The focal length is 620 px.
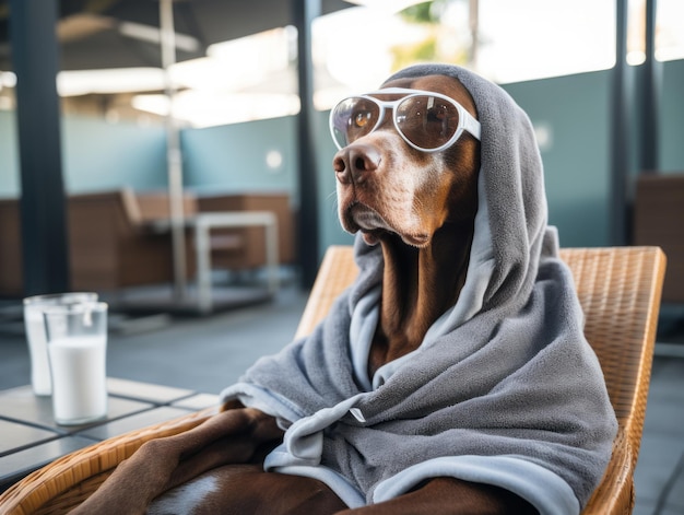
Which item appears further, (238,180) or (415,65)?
(238,180)

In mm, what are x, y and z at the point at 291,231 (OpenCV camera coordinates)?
(-598, -309, 7340)

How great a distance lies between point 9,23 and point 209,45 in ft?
6.74

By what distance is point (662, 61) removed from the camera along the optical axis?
16.4 ft

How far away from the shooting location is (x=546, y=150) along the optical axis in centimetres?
520

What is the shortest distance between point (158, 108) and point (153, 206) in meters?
1.98

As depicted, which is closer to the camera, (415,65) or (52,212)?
(415,65)

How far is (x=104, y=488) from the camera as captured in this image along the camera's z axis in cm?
90

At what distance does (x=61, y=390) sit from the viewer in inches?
56.2

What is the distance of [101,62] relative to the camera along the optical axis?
18.9ft

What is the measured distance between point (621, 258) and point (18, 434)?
1370 millimetres

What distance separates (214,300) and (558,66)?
3548 millimetres

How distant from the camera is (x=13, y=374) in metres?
3.14

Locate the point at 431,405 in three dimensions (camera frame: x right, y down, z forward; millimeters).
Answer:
(134, 223, 941)

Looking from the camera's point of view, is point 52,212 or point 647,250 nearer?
point 647,250

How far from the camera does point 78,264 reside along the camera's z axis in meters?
4.96

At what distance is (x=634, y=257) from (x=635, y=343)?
0.78 ft

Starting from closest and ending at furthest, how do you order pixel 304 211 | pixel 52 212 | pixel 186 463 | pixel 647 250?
pixel 186 463 < pixel 647 250 < pixel 52 212 < pixel 304 211

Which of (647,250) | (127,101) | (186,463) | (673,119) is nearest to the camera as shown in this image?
(186,463)

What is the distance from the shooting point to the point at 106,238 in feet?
15.6

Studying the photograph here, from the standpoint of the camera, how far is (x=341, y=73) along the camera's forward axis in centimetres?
769

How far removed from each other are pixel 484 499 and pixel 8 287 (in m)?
5.56

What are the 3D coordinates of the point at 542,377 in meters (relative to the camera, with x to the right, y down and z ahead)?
(0.29, 0.17, 0.90)
